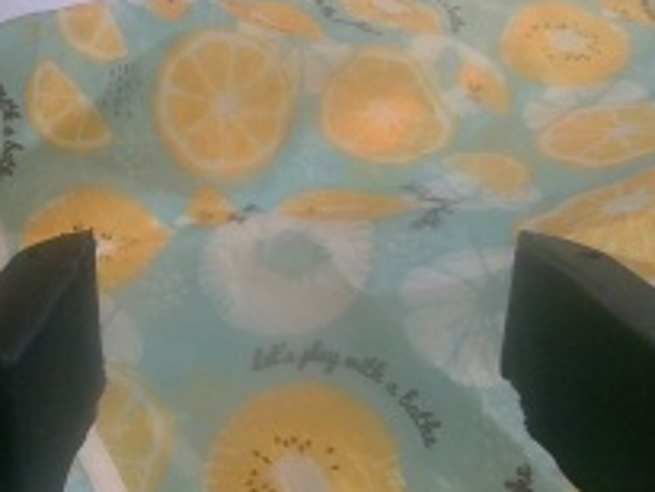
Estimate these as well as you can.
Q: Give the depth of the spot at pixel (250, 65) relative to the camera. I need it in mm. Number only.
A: 242
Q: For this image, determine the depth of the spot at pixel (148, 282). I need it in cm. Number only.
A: 20.2
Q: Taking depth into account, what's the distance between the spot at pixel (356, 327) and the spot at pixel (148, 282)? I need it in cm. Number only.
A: 6.3
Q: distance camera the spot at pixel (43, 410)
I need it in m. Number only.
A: 0.075
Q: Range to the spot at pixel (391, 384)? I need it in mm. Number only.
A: 182
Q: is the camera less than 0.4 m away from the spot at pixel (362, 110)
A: Yes
